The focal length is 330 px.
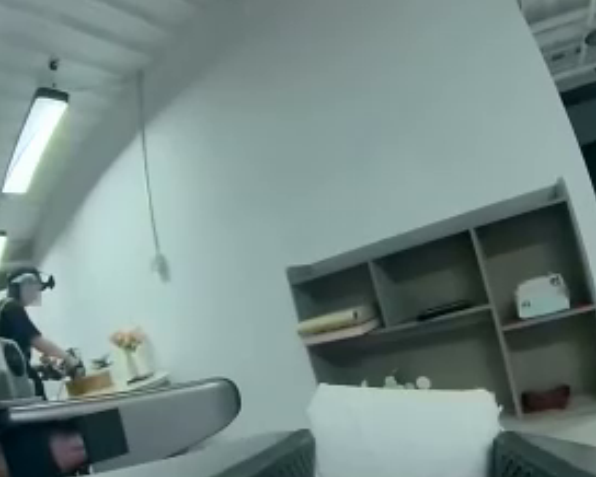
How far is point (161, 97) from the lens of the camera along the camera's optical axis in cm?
183.0

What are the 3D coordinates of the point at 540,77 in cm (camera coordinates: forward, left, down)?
(68.6, -61.6, -46.7)

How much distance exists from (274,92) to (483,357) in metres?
1.193

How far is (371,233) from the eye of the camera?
39.32 inches

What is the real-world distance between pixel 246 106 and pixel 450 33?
83.7 centimetres

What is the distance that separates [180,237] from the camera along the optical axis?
5.388 feet

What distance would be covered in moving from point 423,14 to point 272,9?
27.58 inches

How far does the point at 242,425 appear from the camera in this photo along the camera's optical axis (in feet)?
4.564

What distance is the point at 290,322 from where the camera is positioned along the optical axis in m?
1.198

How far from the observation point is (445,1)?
2.820ft

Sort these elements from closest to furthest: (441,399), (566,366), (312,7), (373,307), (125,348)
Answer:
(441,399)
(566,366)
(373,307)
(312,7)
(125,348)

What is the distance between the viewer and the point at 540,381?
0.664 m

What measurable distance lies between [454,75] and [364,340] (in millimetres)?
871

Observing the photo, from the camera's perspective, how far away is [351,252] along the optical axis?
40.66 inches

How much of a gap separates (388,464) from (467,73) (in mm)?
1019

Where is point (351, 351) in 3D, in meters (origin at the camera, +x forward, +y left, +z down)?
(1.052, -0.165, 0.375)

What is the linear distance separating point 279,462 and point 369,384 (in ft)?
3.428

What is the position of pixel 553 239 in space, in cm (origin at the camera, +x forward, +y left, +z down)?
(66.0, -63.3, -0.8)

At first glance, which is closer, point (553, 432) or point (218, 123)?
point (553, 432)

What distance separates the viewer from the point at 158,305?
5.841 feet

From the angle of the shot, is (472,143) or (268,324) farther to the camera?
(268,324)

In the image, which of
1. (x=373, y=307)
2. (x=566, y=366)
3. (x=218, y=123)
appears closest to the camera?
(x=566, y=366)

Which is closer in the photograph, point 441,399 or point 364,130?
point 441,399
